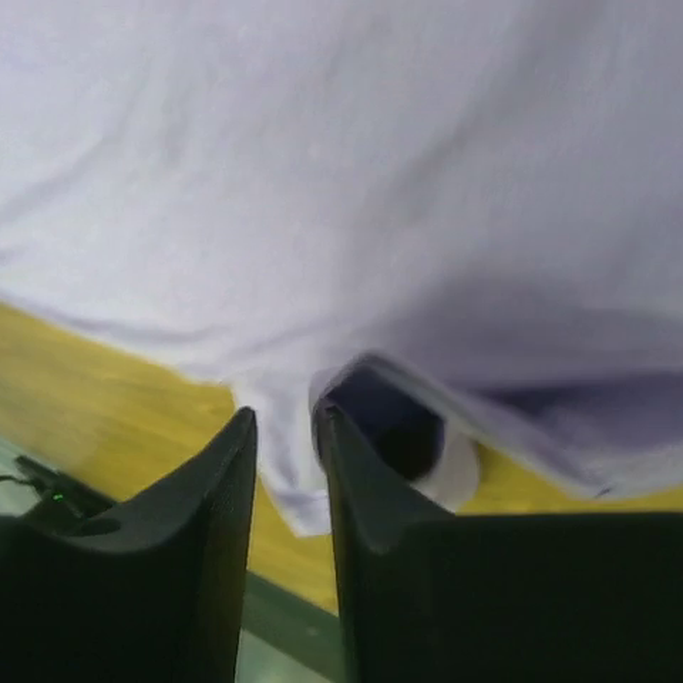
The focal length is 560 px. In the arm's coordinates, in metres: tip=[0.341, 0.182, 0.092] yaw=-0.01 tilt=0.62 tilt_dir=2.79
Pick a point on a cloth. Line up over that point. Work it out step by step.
Cloth: pixel (501, 195)
Spot straight below the gripper: (408, 291)
Offset right in the picture ≈ 0.025 m
Offset up in the picture ≈ 0.042 m
Picture right, in the arm's axes = (cos(yaw), sin(yaw)) = (cos(-0.01), sin(-0.01)) = (1.000, -0.010)
Picture up, in the arm's axes = (-sin(yaw), cos(yaw)) = (0.010, 1.000)
Move = offset right × picture right + offset up × picture up = 0.025 × (1.000, -0.010) + 0.042 × (0.010, 1.000) = (0.025, 0.042) m
New position = tip + move = (0.341, 0.182) + (0.025, 0.042) = (0.366, 0.224) m
Distance to move = √(0.025² + 0.042²) = 0.049 m
Already lined up (within 0.02 m)? 0.049 ≥ 0.02, so no
